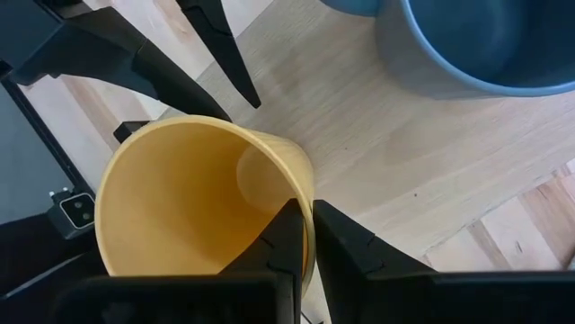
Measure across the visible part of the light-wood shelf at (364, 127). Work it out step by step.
Actual size ≈ 22.7 cm
Endpoints: (206, 70), (531, 188)
Size in pixels = sqrt((531 - 206)^2 + (188 - 70)^2) = 346 px
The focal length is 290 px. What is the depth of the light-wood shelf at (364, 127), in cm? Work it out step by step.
Distance from the camera = focal length * actual size / size in pixels = 290 * 22.7 / 346 = 19.0 cm
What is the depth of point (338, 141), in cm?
19.9
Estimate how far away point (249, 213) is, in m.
0.187
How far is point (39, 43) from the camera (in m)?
0.092
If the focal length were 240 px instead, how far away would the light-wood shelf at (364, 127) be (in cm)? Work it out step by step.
Distance from the camera = focal length * actual size / size in pixels = 240 * 22.7 / 346 = 15.7 cm
